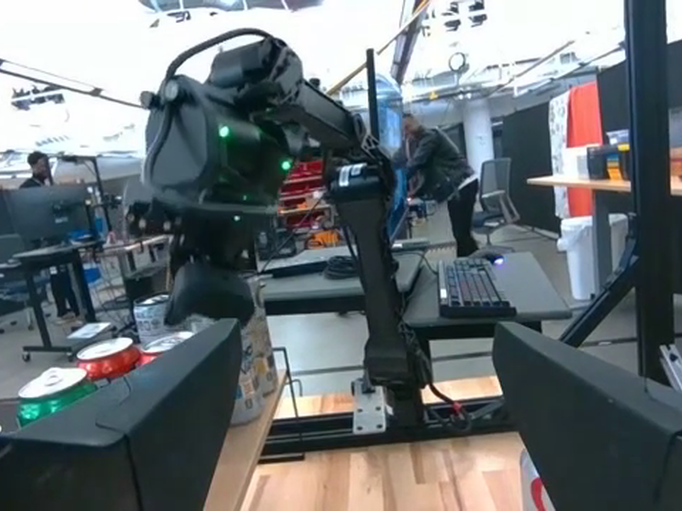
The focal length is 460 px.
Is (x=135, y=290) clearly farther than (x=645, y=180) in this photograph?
Yes

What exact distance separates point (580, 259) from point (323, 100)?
3.397 meters

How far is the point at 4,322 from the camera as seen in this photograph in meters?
4.765

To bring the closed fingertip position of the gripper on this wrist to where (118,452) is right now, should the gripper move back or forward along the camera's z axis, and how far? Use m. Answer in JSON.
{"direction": "back", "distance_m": 0.056}

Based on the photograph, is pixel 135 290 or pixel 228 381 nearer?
pixel 228 381

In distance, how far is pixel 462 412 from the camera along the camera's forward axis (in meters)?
0.690

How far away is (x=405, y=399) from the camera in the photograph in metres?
0.696

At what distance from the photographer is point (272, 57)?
1.212ft

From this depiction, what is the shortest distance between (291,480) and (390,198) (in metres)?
0.413

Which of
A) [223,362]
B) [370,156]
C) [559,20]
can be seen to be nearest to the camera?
[223,362]

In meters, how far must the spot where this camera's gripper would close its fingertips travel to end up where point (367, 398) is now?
0.718

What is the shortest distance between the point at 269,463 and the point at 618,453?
695 mm

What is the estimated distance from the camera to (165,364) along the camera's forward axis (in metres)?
0.078

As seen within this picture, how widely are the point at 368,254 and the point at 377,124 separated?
15.85 inches

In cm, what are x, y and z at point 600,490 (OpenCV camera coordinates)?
(4.0, 3.7, 7.2)

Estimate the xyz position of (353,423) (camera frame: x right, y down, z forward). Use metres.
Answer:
(0.019, 0.271, 0.738)

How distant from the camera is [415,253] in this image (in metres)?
1.349

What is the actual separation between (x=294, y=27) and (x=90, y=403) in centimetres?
451.0

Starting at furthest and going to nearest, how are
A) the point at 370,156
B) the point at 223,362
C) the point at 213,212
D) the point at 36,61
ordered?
the point at 36,61 → the point at 370,156 → the point at 213,212 → the point at 223,362

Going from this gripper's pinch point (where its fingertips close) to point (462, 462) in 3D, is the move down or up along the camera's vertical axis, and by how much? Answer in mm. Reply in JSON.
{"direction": "down", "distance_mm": 261}

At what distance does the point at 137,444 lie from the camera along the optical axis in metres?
0.058

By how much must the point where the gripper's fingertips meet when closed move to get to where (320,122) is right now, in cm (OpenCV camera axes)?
(-2.8, -15.3, 35.1)

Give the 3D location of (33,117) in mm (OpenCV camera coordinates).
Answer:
(-3073, -1385, 4469)

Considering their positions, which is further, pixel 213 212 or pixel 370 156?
pixel 370 156

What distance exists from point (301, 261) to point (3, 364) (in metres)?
3.789

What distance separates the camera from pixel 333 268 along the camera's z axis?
1.194 meters

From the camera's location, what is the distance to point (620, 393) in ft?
0.229
